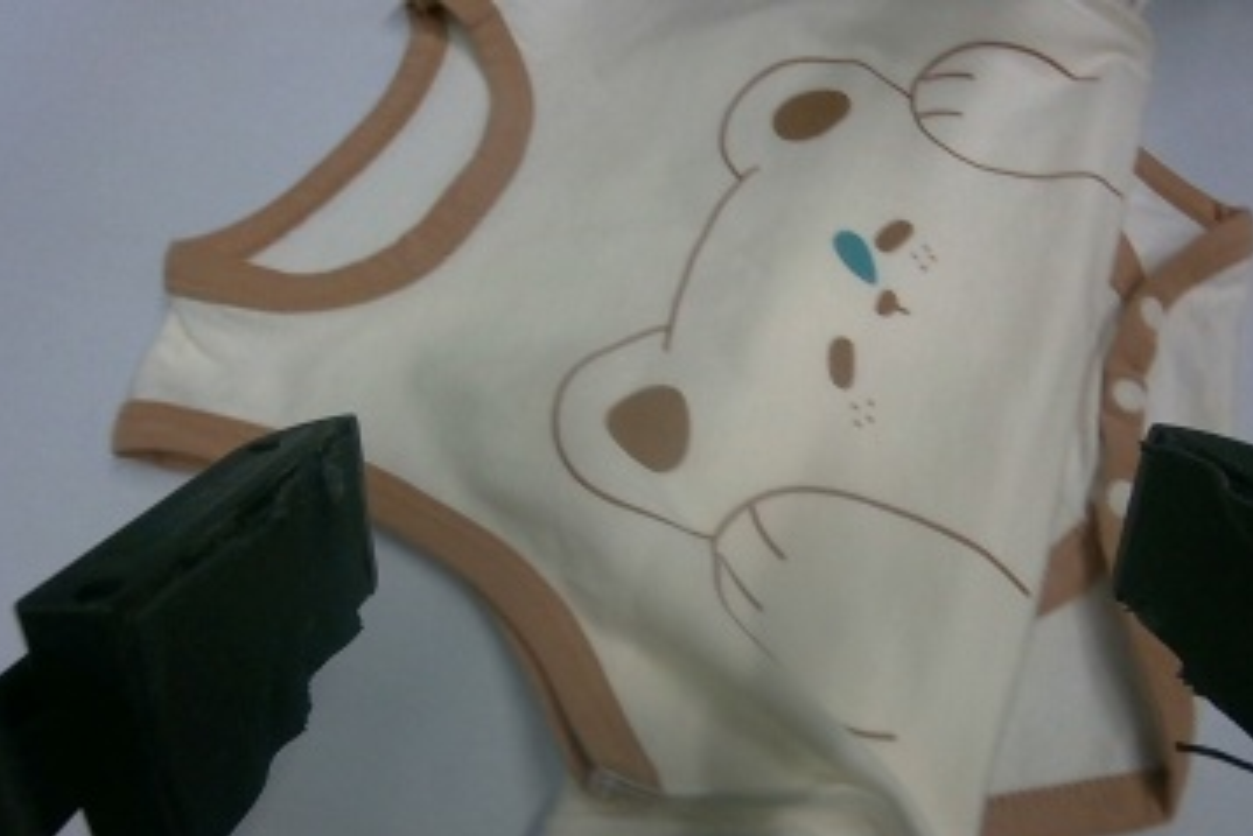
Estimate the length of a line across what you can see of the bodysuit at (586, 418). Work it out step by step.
True span ≈ 27.5 cm
Opposite edges: (120, 418), (1226, 418)
Apparent span = 1226 − 120 = 1106 px
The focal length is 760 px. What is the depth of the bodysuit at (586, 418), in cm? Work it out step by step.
Depth = focal length × true span ÷ apparent span = 760 × 27.5 ÷ 1106 = 18.9 cm
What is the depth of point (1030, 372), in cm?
19.7
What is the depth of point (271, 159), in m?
0.217
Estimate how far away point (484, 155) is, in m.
0.219
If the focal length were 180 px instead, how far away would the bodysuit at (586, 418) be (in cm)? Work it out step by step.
Depth = focal length × true span ÷ apparent span = 180 × 27.5 ÷ 1106 = 4.5 cm
